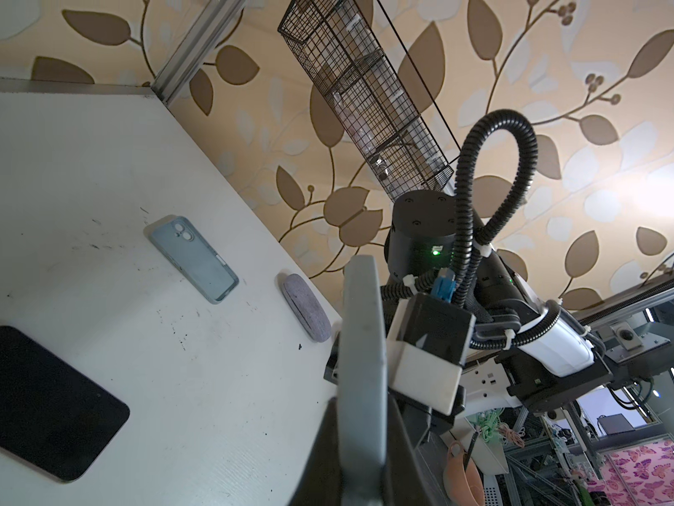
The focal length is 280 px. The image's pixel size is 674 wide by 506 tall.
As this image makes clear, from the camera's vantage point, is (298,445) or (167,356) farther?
(298,445)

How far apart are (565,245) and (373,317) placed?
0.760m

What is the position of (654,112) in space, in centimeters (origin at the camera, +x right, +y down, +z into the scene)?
(60.8, -25.2, 48.3)

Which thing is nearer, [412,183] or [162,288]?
[162,288]

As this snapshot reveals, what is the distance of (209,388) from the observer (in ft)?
1.393

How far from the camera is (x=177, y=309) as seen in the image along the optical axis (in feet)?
1.469

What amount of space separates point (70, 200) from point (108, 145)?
12.9 cm

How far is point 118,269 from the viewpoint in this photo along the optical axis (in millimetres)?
413

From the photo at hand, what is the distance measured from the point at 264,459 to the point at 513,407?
384 mm

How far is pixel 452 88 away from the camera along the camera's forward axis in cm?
55.2

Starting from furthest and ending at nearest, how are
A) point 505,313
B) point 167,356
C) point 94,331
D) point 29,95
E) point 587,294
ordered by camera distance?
point 587,294 > point 29,95 > point 167,356 > point 94,331 > point 505,313

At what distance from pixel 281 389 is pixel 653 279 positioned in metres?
0.867

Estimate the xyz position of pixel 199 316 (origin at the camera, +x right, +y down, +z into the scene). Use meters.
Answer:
(-0.214, 0.093, 0.467)

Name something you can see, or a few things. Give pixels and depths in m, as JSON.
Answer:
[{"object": "empty pale blue case", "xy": [194, 258], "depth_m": 0.510}, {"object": "bare black phone", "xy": [32, 399], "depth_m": 0.295}]

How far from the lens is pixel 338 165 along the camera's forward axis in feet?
2.227

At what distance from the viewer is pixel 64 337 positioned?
0.339 m

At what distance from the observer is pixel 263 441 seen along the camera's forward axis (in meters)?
0.445

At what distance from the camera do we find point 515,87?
20.64 inches
